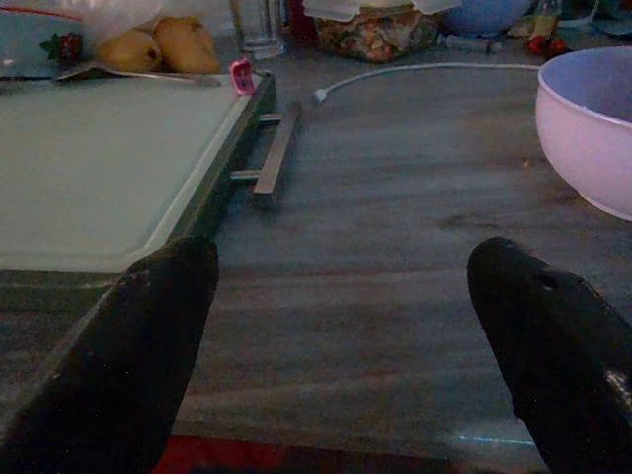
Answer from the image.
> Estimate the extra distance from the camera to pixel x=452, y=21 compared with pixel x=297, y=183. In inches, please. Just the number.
9.5
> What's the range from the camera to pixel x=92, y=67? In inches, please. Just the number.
14.3
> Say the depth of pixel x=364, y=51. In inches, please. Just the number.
17.1
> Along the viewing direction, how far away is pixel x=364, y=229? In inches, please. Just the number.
8.4
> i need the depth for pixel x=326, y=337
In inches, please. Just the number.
6.5
